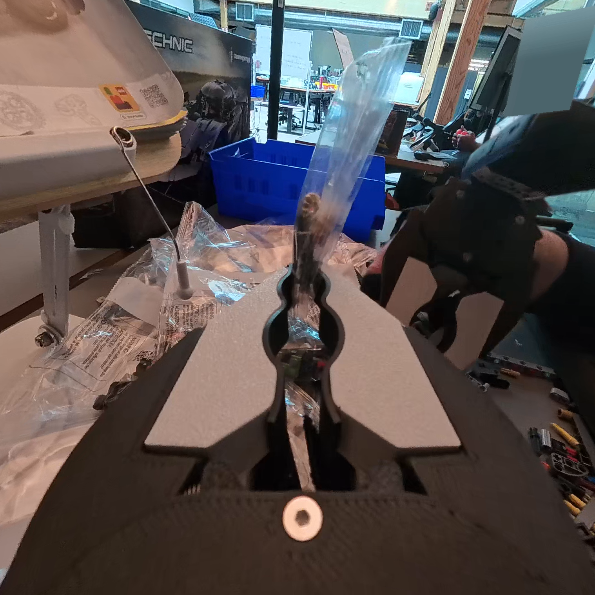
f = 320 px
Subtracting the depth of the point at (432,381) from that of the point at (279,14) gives 117.8 cm.
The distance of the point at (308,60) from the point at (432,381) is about 591.7 cm.
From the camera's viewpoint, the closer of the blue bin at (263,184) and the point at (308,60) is the blue bin at (263,184).
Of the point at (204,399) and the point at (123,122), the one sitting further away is the point at (123,122).
